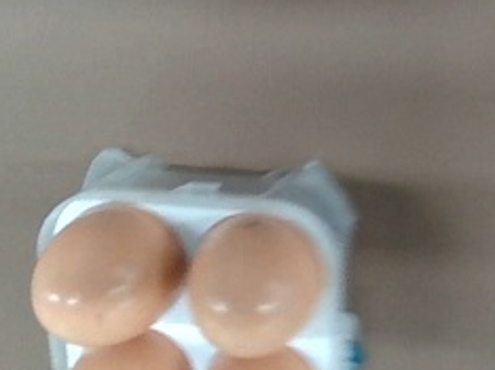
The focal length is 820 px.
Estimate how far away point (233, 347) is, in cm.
24.7
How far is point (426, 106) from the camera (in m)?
0.272
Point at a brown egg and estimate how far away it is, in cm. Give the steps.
Pixel: (111, 271)
Edges: (51, 332), (162, 221)
Size in pixels = √((162 − 51)² + (332 − 221)²) = 157 px
True size ≈ 4.5 cm
Distance = focal length × true size / size in pixels = 820 × 4.5 / 157 = 23.5 cm
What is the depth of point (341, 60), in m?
0.272
